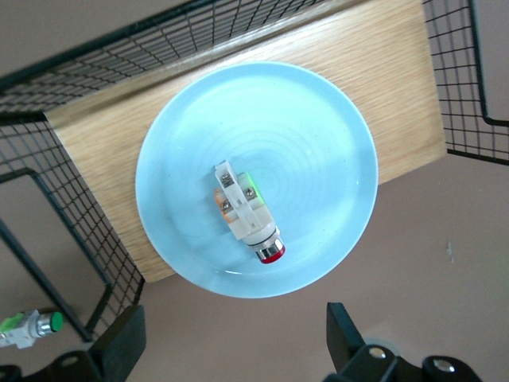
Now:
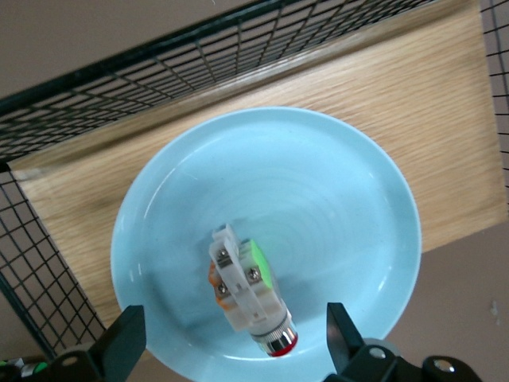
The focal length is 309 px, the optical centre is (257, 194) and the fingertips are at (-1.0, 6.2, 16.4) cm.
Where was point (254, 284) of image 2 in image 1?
[250, 200]
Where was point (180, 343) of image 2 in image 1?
[192, 261]
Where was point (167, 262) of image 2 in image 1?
[179, 194]
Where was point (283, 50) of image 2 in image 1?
[267, 16]
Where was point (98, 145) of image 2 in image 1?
[118, 96]
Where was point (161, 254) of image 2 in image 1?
[173, 187]
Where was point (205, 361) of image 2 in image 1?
[212, 275]
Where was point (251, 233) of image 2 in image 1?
[245, 168]
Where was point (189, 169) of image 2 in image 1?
[194, 115]
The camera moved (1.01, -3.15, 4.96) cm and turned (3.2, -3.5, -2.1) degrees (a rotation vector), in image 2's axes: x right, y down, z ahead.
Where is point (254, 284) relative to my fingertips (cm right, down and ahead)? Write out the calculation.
Same point in image 1: (250, 200)
Lens distortion: small
With the camera's turn undone = (250, 200) rotated by (-3.2, 3.5, 2.1) degrees = (268, 217)
Disparity in y = 217 - 284 = -67 px
Pixels from centre = 217 - 194 = 23 px
Depth = (focal length * move down - pixels from centre * move ahead) / disparity = (309 * (-3.15) - 23 * 4.96) / (-67) = (-973.35 - 114.08) / (-67) = -1087.43 / (-67) = 16.2 cm
Right of the camera = (x - centre x) * depth / focal length = (254 - 257) * 16.2 / 309 = -0.2 cm
Down from the camera = (y - centre y) * depth / focal length = (284 - 194) * 16.2 / 309 = 4.7 cm
Offset = (right, down, depth) - fingertips = (-0.2, 4.7, 16.2) - (-1.0, 6.2, 16.4) = (0.8, -1.5, -0.2) cm
Is that point where the fingertips would close? maybe
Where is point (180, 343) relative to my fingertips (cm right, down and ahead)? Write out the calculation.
Same point in image 1: (192, 261)
Lens distortion: small
With the camera's turn undone = (192, 261) rotated by (-3.2, 3.5, 2.1) degrees = (208, 276)
Disparity in y = 276 - 343 = -67 px
Pixels from centre = 276 - 194 = 82 px
Depth = (focal length * move down - pixels from centre * move ahead) / disparity = (309 * (-3.15) - 82 * 4.96) / (-67) = (-973.35 - 406.72) / (-67) = -1380.07 / (-67) = 20.6 cm
Right of the camera = (x - centre x) * depth / focal length = (180 - 257) * 20.6 / 309 = -5.1 cm
Down from the camera = (y - centre y) * depth / focal length = (343 - 194) * 20.6 / 309 = 9.9 cm
Offset = (right, down, depth) - fingertips = (-5.1, 9.9, 20.6) - (-1.0, 6.2, 16.4) = (-4.1, 3.7, 4.2) cm
Is that point where the fingertips would close? no
